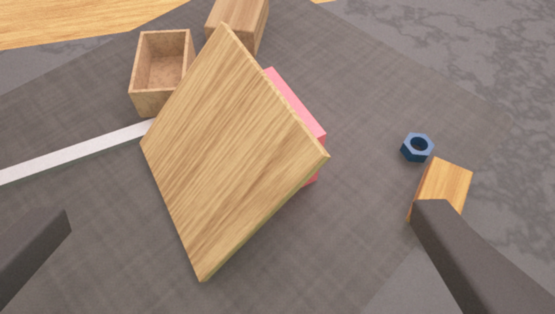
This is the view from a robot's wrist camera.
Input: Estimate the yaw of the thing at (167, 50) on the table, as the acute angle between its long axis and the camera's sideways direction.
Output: 85 degrees
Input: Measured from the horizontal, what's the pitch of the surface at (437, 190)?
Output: 0 degrees
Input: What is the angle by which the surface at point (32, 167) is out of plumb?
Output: 90 degrees
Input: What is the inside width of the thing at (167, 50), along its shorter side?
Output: 3.5 cm
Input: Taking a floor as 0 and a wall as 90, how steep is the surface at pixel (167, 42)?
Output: 90 degrees
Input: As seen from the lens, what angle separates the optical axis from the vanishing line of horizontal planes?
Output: 57 degrees
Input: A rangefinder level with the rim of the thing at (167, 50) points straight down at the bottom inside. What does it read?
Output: 2.6 cm
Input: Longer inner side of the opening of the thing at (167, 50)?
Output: 6.5 cm
